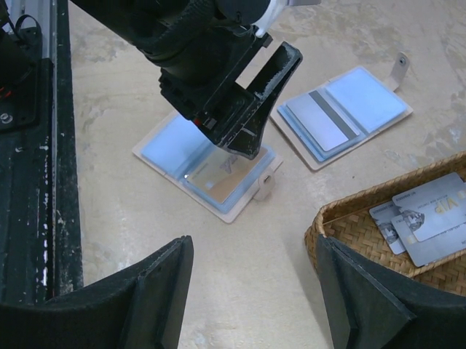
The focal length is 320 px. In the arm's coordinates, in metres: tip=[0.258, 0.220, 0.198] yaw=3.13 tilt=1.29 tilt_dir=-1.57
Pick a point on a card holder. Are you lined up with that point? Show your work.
Card holder: pixel (224, 179)
Going straight down, the gripper lands at: (260, 315)
Error right in the picture ≈ -0.040 m
Error up in the picture ≈ 0.147 m
Picture right, in the arm's axes = (cos(yaw), sin(yaw)) = (cos(3.13), sin(3.13)) = (-1.000, 0.012)
Picture up, in the arm's axes = (-sin(yaw), cos(yaw)) = (-0.012, -1.000)
Move = error right * picture right + error up * picture up = -0.040 * (-1.000, 0.012) + 0.147 * (-0.012, -1.000) = (0.038, -0.147) m
Goal = tip + move = (0.258, 0.220) + (0.038, -0.147) = (0.296, 0.073) m
Length of the move = sqrt(0.038^2 + (-0.147)^2) = 0.152 m
Lined up (within 0.02 m)? 0.152 >= 0.02, so no
